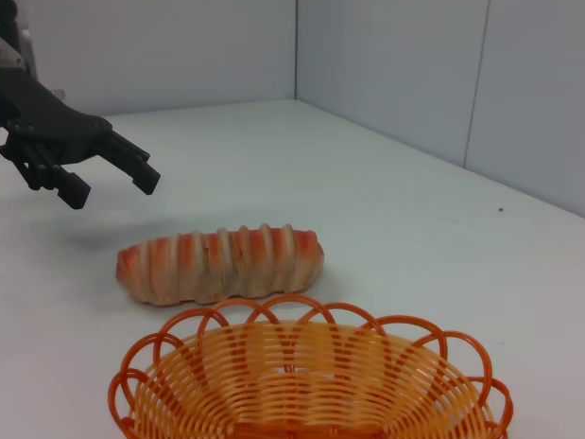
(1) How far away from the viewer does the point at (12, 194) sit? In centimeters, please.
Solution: 58.9 centimeters.
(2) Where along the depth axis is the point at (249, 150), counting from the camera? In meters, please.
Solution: 0.733 meters.
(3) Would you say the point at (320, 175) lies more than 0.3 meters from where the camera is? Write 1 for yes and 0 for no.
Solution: 1
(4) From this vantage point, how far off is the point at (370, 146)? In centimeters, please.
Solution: 75.4 centimeters.
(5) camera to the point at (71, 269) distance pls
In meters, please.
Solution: 0.445 meters.
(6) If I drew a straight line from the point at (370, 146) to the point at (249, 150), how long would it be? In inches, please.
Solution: 6.3 inches.
